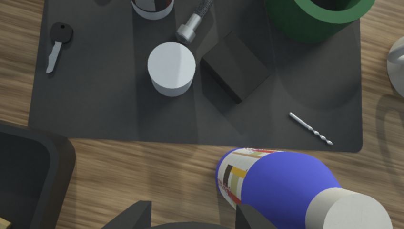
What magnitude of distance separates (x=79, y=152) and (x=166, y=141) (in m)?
0.085

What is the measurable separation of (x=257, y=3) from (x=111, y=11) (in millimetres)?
162

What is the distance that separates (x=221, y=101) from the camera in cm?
26.5

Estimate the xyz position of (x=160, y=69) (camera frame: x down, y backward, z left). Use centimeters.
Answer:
(-4.0, -22.0, 3.7)

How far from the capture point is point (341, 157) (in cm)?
27.5

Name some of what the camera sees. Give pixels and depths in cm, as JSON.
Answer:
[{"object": "key", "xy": [59, 40], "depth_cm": 24.8}, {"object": "bolt", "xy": [193, 23], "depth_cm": 25.5}, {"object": "bottle", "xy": [294, 191], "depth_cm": 12.2}, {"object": "cylinder", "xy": [171, 69], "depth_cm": 22.2}]

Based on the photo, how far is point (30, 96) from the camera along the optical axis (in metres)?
0.244

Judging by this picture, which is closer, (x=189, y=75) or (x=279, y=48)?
(x=189, y=75)

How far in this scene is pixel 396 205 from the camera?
27.6cm

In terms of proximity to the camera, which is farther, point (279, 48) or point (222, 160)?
point (279, 48)

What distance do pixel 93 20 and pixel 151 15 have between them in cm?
6.3

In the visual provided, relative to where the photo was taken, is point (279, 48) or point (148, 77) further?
point (279, 48)

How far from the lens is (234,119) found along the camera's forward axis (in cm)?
26.4

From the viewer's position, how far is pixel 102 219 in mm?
239

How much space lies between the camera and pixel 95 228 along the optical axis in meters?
0.238

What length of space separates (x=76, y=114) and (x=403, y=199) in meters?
0.367

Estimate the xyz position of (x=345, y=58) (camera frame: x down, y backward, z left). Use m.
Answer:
(-0.066, -0.288, -0.168)

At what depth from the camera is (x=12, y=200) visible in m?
0.228
